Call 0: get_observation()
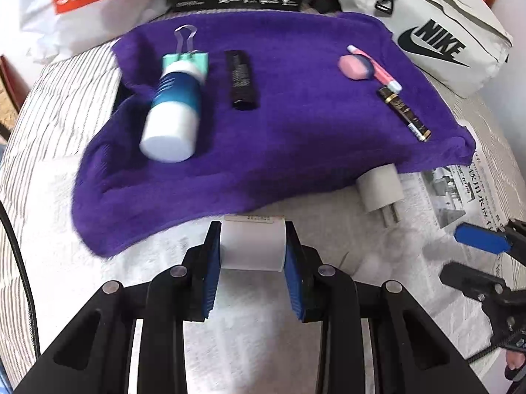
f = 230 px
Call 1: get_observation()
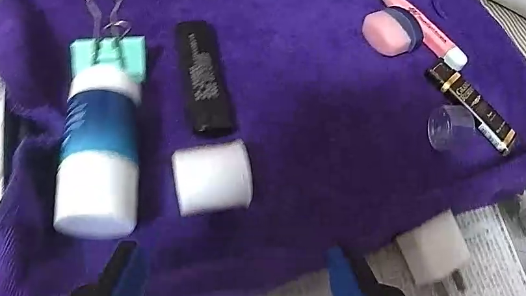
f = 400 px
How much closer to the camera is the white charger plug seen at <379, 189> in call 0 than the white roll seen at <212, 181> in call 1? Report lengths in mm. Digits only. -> 28
